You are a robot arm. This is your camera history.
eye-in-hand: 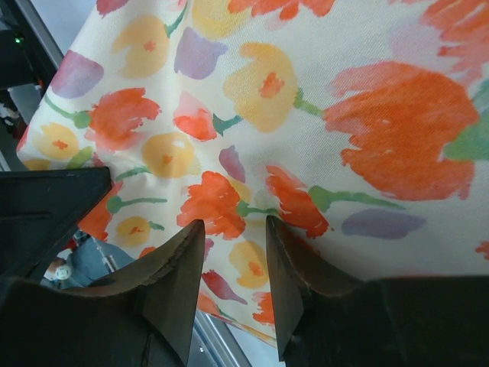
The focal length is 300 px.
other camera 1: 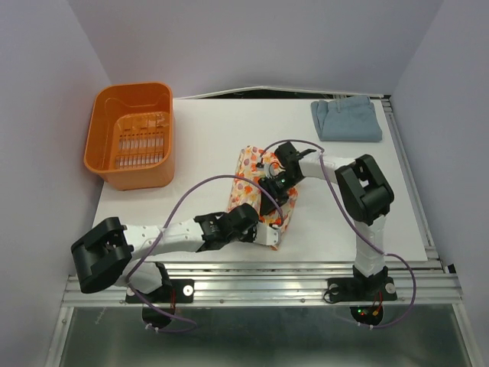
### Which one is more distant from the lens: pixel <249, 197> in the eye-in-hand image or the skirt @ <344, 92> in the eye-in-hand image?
That's pixel <249, 197> in the eye-in-hand image.

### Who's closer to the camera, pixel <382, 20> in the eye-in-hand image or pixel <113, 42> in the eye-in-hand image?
That's pixel <382, 20> in the eye-in-hand image.

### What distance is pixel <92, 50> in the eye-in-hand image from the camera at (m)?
I'd estimate 0.135 m.

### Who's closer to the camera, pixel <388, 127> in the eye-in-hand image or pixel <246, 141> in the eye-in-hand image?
Pixel <388, 127> in the eye-in-hand image, by the look of it.

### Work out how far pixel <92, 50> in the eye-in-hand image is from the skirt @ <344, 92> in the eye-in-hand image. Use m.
That's roughly 0.113 m.

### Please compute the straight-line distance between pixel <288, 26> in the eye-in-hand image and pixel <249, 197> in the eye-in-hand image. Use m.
approx 0.075 m

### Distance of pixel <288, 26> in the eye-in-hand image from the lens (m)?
Roughly 0.097 m.

